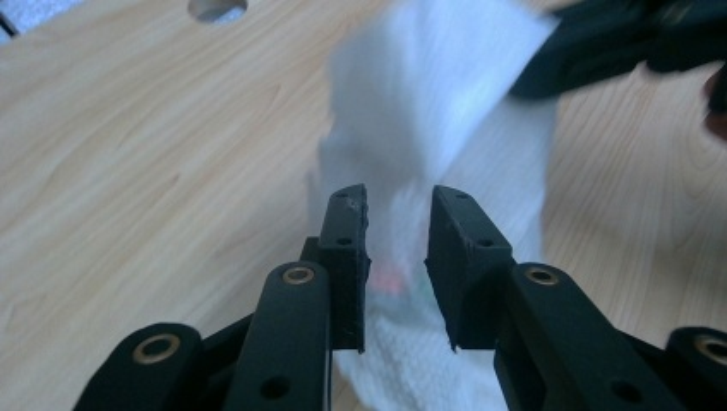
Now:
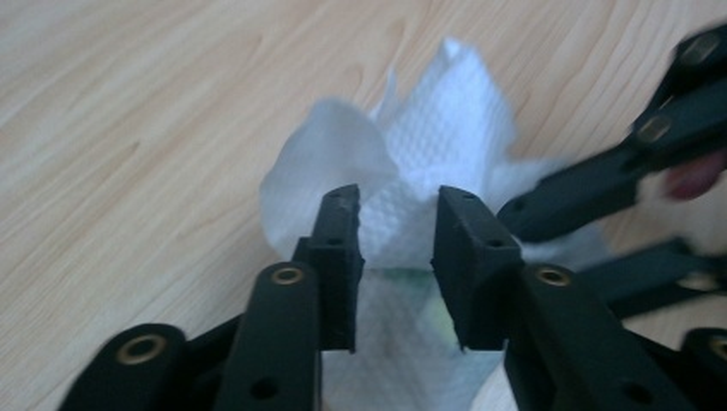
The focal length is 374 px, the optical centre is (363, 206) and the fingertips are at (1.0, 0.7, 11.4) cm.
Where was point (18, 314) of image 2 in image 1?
[81, 320]
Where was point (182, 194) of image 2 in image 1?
[218, 218]
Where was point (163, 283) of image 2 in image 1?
[205, 293]
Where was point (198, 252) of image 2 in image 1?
[233, 266]
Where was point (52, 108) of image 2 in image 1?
[103, 146]
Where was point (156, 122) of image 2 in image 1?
[193, 157]
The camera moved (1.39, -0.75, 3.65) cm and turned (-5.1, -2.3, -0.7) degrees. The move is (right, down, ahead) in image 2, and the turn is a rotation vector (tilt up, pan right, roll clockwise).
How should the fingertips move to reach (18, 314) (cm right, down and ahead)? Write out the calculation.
Match in image 1: (81, 320)
Lens distortion: small
Corrected for the turn = (81, 320) rotated by (5.1, 2.3, 0.7) degrees = (109, 279)
Shift in x = 109 − 18 = 91 px
Pixels from centre = 109 − 363 = -254 px
Depth = (focal length × move right − pixels from centre × move ahead) ÷ shift = (374 × 1.39 − (-254) × 3.65) ÷ 91 = (519.86 − (-927.1)) ÷ 91 = 1446.96 ÷ 91 = 15.9 cm
Right of the camera ≈ -14.9 cm
Down from the camera ≈ 4.7 cm
Offset = (right, down, depth) − fingertips = (-14.9, 4.7, 15.9) − (1.0, 0.7, 11.4) = (-15.9, 4.0, 4.5) cm
Would closing now pinch that exact spot? no
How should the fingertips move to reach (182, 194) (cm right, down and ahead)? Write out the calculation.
Match in image 1: (218, 218)
Lens distortion: small
Corrected for the turn = (218, 218) rotated by (5.1, 2.3, 0.7) degrees = (235, 183)
Shift in x = 235 − 182 = 53 px
Pixels from centre = 235 − 363 = -128 px
Depth = (focal length × move right − pixels from centre × move ahead) ÷ shift = (374 × 1.39 − (-128) × 3.65) ÷ 53 = (519.86 − (-467.2)) ÷ 53 = 987.06 ÷ 53 = 18.6 cm
Right of the camera = (x − centre x) × depth ÷ focal length = (182 − 363) × 18.6 ÷ 374 = -9.0 cm
Down from the camera = (y − centre y) × depth ÷ focal length = (194 − 206) × 18.6 ÷ 374 = -0.6 cm
Offset = (right, down, depth) − fingertips = (-9.0, -0.6, 18.6) − (1.0, 0.7, 11.4) = (-10.0, -1.3, 7.2) cm
Would closing now pinch that exact spot? no
